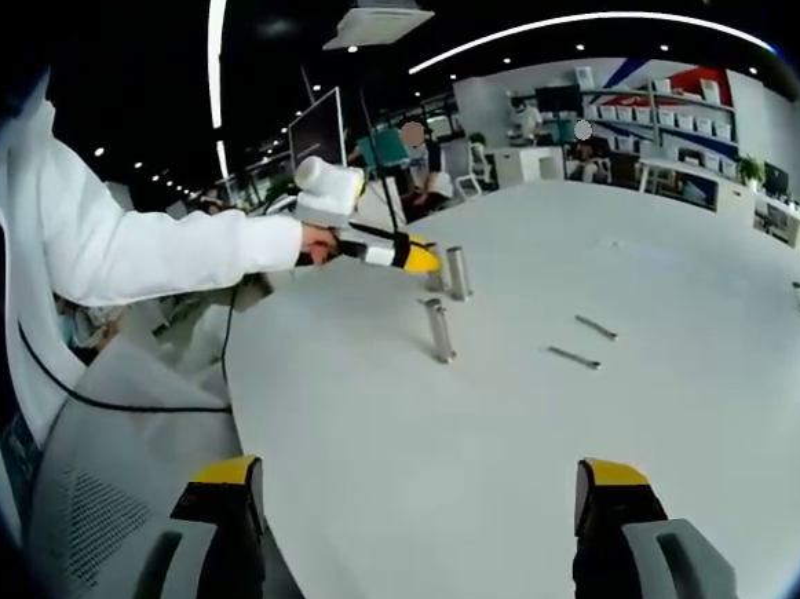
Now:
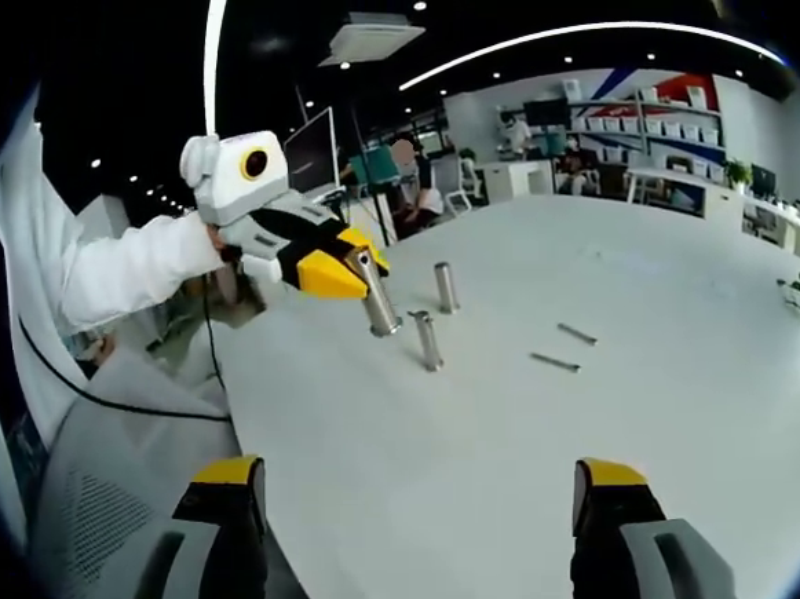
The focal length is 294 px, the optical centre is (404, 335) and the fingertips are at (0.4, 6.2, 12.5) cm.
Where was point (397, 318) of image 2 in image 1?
[407, 306]
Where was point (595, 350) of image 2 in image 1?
[615, 345]
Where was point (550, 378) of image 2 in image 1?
[565, 374]
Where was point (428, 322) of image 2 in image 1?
[440, 312]
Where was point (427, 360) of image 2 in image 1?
[438, 351]
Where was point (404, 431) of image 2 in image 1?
[412, 428]
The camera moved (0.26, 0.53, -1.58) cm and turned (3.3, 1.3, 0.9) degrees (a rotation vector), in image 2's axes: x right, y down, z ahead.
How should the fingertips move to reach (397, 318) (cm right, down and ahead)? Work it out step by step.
In image 1: (407, 306)
Lens distortion: small
Without the rotation = (407, 306) rotated by (-3.3, -1.3, -0.9) degrees = (400, 323)
Shift in y = 323 − 318 = 5 px, too small to triangulate
Estimated depth ≈ 20.7 cm
Right of the camera = (x − centre x) × depth / focal length = (397 − 404) × 20.7 / 294 = -0.5 cm
Down from the camera = (y − centre y) × depth / focal length = (318 − 335) × 20.7 / 294 = -1.2 cm
From the fingertips = (right, down, depth) − fingertips = (-0.5, -1.2, 20.7) − (0.4, 6.2, 12.5) = (-0.9, -7.4, 8.2) cm
Would the fingertips close on that exact spot? no
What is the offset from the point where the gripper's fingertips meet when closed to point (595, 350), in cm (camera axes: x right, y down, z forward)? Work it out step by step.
In image 1: (615, 345)
Lens distortion: too large to triangulate
Estimated depth ≈ 24.9 cm
Right of the camera ≈ 19.1 cm
Down from the camera ≈ 1.5 cm
From the fingertips = (right, down, depth) − fingertips = (19.1, 1.5, 24.9) − (0.4, 6.2, 12.5) = (18.7, -4.7, 12.4) cm
Would the fingertips close on that exact spot? no
